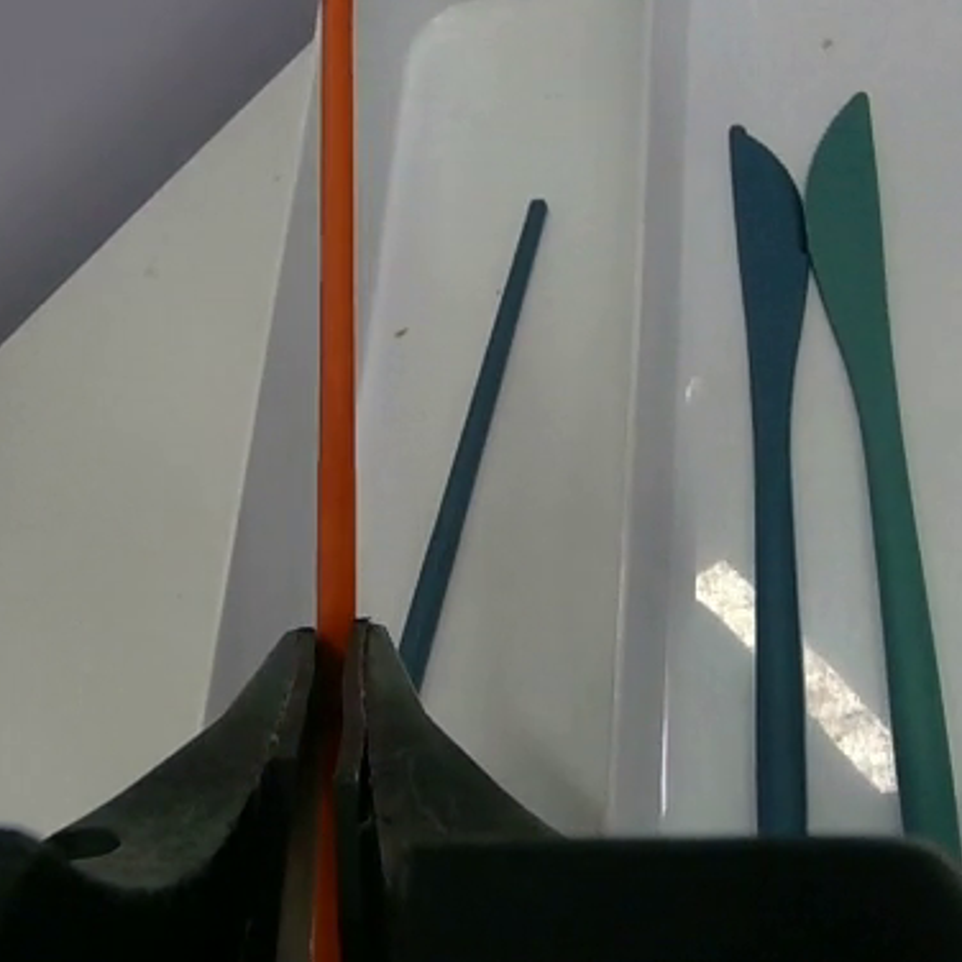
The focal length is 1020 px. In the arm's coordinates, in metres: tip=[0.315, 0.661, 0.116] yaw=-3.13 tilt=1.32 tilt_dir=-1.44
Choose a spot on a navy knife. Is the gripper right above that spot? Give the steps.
Navy knife: pixel (773, 459)
Going straight down, the gripper lands at: (499, 732)
Error right in the picture ≈ 0.062 m
Error up in the picture ≈ 0.044 m
Picture right, in the arm's axes = (cos(yaw), sin(yaw)) = (cos(-3.13), sin(-3.13)) = (-1.000, -0.012)
Picture up, in the arm's axes = (-sin(yaw), cos(yaw)) = (0.012, -1.000)
Move = error right × picture right + error up × picture up = 0.062 × (-1.000, -0.012) + 0.044 × (0.012, -1.000) = (-0.061, -0.045) m
New position = tip + move = (0.315, 0.661) + (-0.061, -0.045) = (0.254, 0.616) m
Length of the move = √((-0.061)² + (-0.045)²) = 0.076 m
Lined up (within 0.02 m)? 0.076 ≥ 0.02, so no
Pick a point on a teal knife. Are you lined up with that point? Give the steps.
Teal knife: pixel (881, 459)
Going straight down, the gripper lands at: (499, 732)
Error right in the picture ≈ 0.079 m
Error up in the picture ≈ 0.040 m
Picture right, in the arm's axes = (cos(yaw), sin(yaw)) = (cos(-3.13), sin(-3.13)) = (-1.000, -0.012)
Picture up, in the arm's axes = (-sin(yaw), cos(yaw)) = (0.012, -1.000)
Move = error right × picture right + error up × picture up = 0.079 × (-1.000, -0.012) + 0.040 × (0.012, -1.000) = (-0.079, -0.041) m
New position = tip + move = (0.315, 0.661) + (-0.079, -0.041) = (0.236, 0.620) m
Length of the move = √((-0.079)² + (-0.041)²) = 0.089 m
Lined up (within 0.02 m)? 0.089 ≥ 0.02, so no
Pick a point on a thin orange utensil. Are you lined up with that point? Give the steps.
Thin orange utensil: pixel (336, 280)
Going straight down, the gripper lands at: (499, 732)
Error right in the picture ≈ 0.008 m (measured in the arm's xy plane; from this camera angle, the point appears left of the landing spot)
Error up in the picture ≈ 0.053 m
Picture right, in the arm's axes = (cos(yaw), sin(yaw)) = (cos(-3.13), sin(-3.13)) = (-1.000, -0.012)
Picture up, in the arm's axes = (-sin(yaw), cos(yaw)) = (0.012, -1.000)
Move = error right × picture right + error up × picture up = 0.008 × (-1.000, -0.012) + 0.053 × (0.012, -1.000) = (-0.007, -0.053) m
New position = tip + move = (0.315, 0.661) + (-0.007, -0.053) = (0.308, 0.608) m
Length of the move = √((-0.007)² + (-0.053)²) = 0.053 m
Lined up (within 0.02 m)? 0.053 ≥ 0.02, so no
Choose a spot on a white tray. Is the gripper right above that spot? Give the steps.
White tray: pixel (651, 280)
Going straight down, the gripper lands at: (499, 732)
Error right in the picture ≈ 0.045 m
Error up in the picture ≈ 0.086 m
Picture right, in the arm's axes = (cos(yaw), sin(yaw)) = (cos(-3.13), sin(-3.13)) = (-1.000, -0.012)
Picture up, in the arm's axes = (-sin(yaw), cos(yaw)) = (0.012, -1.000)
Move = error right × picture right + error up × picture up = 0.045 × (-1.000, -0.012) + 0.086 × (0.012, -1.000) = (-0.044, -0.087) m
New position = tip + move = (0.315, 0.661) + (-0.044, -0.087) = (0.271, 0.574) m
Length of the move = √((-0.044)² + (-0.087)²) = 0.097 m
Lined up (within 0.02 m)? 0.097 ≥ 0.02, so no
